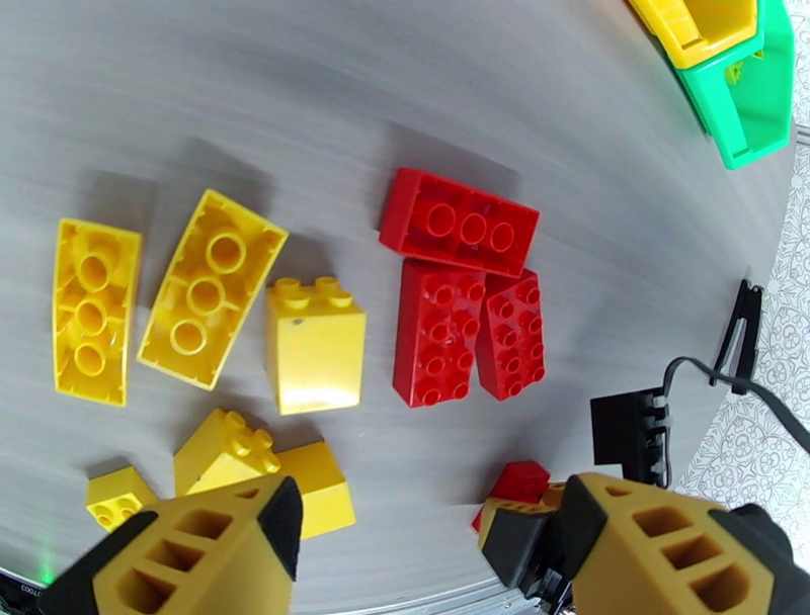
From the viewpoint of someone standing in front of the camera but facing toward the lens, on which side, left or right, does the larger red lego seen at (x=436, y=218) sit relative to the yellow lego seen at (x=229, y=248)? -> Left.
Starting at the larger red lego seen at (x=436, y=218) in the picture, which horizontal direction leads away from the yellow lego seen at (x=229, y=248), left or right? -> Right.
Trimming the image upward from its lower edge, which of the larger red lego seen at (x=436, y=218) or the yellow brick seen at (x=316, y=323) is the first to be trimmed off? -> The yellow brick.
